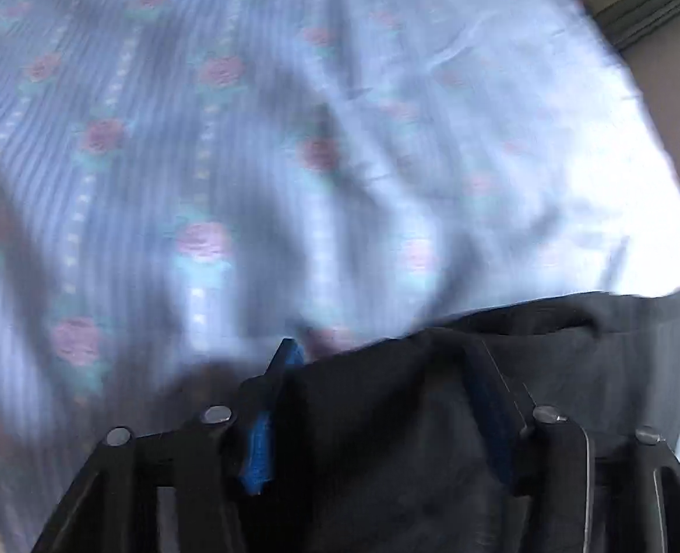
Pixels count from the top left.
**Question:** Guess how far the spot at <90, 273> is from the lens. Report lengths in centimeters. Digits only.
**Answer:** 10.1

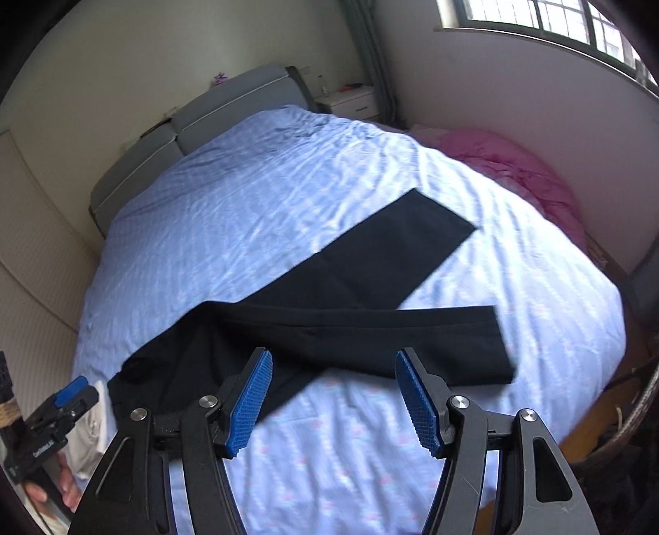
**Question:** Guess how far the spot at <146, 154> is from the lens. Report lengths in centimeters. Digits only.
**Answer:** 119.5

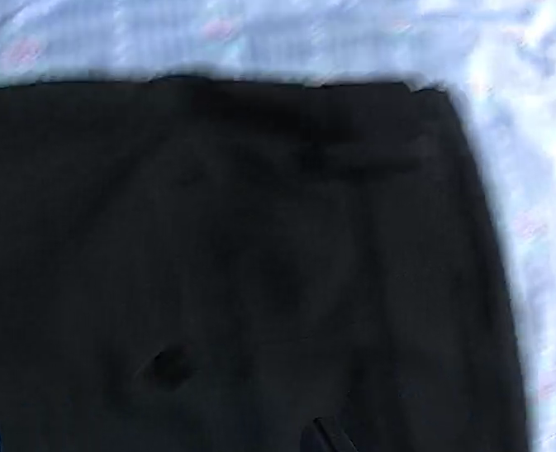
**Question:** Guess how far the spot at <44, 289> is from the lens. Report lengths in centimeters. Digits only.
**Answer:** 18.7

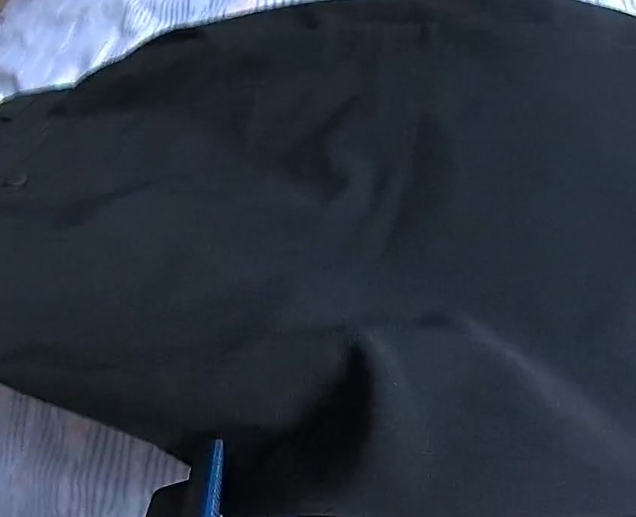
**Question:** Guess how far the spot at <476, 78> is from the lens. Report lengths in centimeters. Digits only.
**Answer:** 21.0

